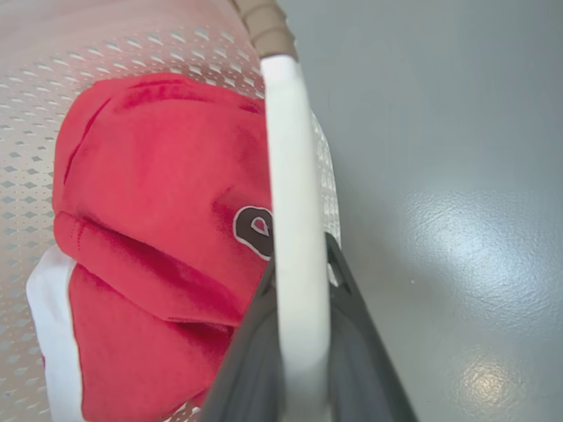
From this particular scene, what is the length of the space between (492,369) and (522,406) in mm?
26

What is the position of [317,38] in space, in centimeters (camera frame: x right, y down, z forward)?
(2.4, -11.7, 23.1)

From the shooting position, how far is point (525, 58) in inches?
7.48

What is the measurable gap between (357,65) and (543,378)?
22.1cm

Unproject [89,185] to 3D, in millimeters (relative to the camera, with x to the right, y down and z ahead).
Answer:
(-101, -13, 182)

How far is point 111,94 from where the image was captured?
0.188 meters

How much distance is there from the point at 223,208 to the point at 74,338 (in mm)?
117

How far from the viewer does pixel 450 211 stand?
0.672ft

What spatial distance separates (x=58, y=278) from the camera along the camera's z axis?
19.3 centimetres

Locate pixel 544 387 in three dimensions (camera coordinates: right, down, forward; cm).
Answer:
(15.3, 10.3, 18.6)

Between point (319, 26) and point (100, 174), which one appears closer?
point (100, 174)

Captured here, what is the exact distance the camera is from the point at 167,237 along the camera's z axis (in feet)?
0.543

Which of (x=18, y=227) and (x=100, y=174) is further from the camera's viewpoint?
(x=18, y=227)

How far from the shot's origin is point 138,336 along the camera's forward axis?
17.9 centimetres

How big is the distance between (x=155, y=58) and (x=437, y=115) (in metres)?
0.167

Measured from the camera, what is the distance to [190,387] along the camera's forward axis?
17.0 cm

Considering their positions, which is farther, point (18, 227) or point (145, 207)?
point (18, 227)

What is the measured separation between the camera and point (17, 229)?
0.231 metres

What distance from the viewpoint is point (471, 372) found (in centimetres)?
20.0

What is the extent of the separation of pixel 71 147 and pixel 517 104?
0.255m

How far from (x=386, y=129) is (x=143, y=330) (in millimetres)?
185
